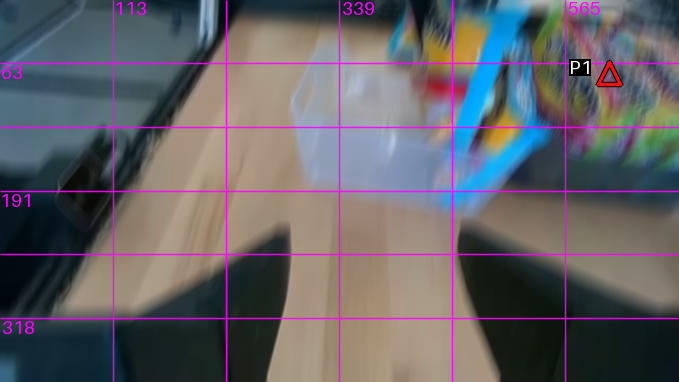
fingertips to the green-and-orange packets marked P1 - 33.2 cm
